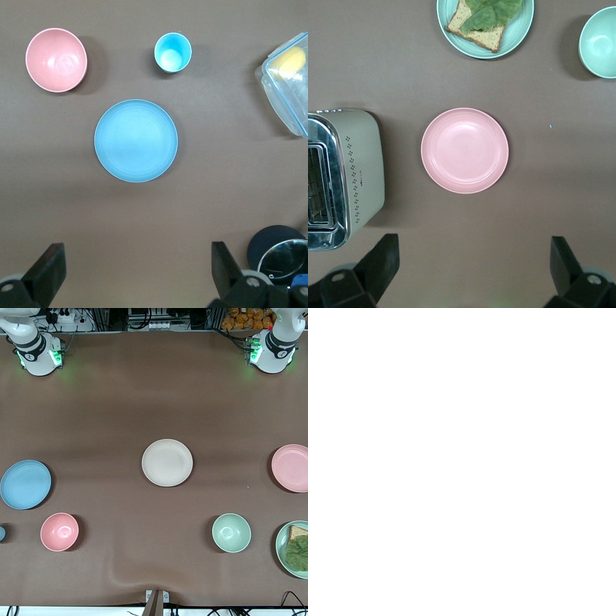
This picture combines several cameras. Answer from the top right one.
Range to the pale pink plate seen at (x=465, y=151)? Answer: Maybe 23.7in.
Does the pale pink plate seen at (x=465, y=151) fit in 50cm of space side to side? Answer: Yes.
